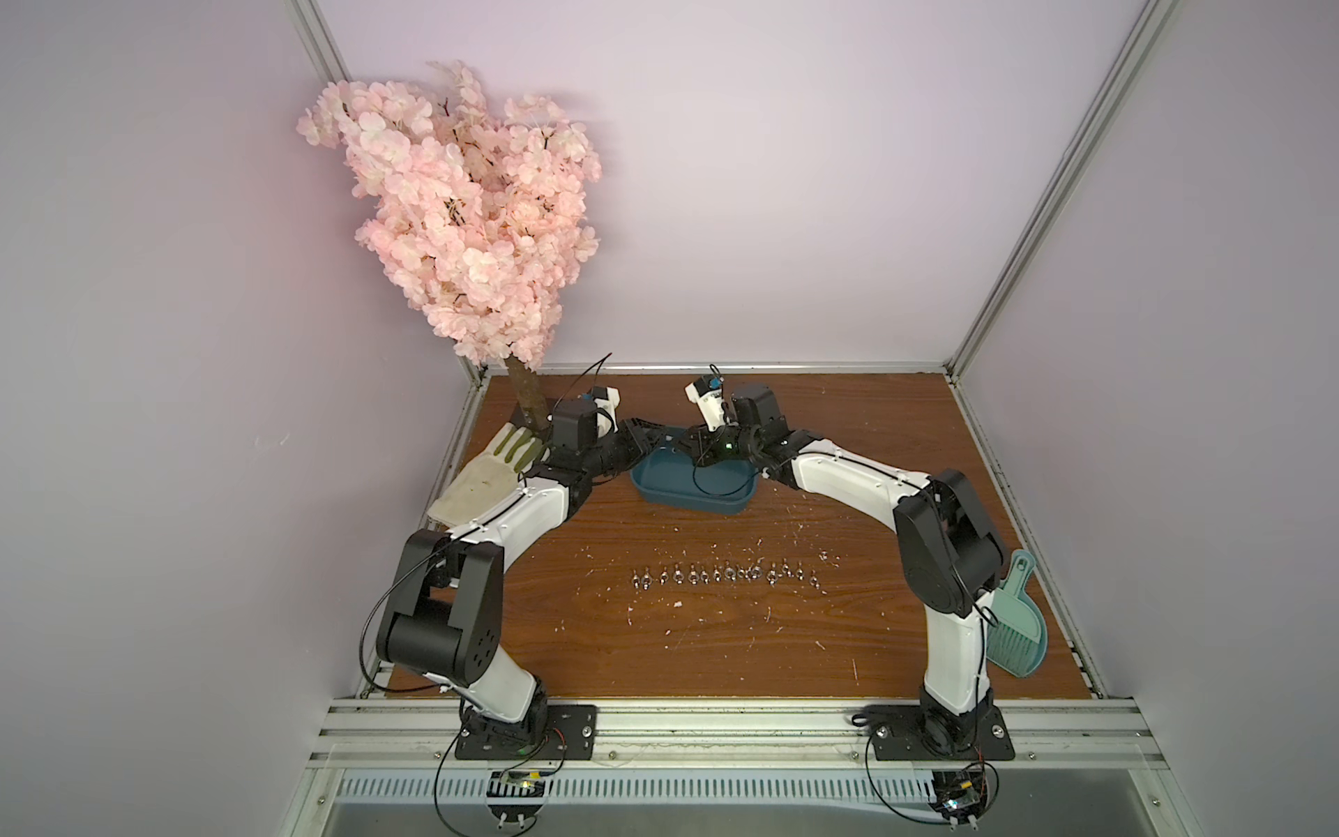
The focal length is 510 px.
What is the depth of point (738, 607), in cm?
87.4
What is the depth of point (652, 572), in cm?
90.5
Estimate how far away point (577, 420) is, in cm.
70.0
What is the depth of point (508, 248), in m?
0.64
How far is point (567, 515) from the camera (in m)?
0.67
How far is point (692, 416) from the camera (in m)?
0.85
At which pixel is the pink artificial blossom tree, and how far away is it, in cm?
(484, 223), 73.0 cm
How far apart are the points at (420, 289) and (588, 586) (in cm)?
55.7
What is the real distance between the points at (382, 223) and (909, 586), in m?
0.80
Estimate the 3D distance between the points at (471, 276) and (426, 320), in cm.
13.2
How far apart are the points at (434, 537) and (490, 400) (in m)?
0.76
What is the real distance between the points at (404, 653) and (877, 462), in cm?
53.7
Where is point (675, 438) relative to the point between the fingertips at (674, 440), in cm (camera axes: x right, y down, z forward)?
0.1, -0.4, -1.0
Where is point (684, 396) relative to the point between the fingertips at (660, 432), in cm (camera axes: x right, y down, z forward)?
4.2, -6.3, -4.2
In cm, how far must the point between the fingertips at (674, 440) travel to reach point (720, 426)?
11.0
